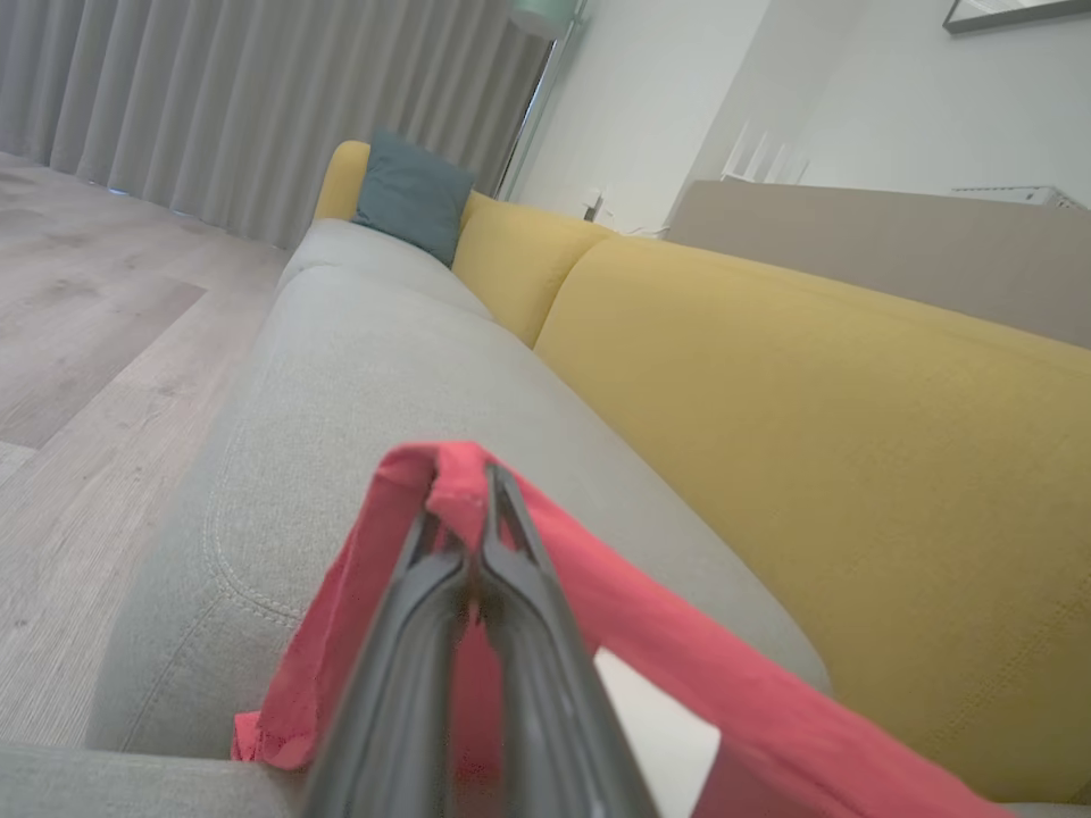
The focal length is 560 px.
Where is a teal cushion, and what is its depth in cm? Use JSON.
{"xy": [416, 185], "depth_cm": 232.9}
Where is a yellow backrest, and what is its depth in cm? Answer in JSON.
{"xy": [937, 464], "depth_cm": 49.9}
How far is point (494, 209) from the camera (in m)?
2.14
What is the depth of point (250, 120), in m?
2.92
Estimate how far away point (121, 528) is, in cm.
76.8
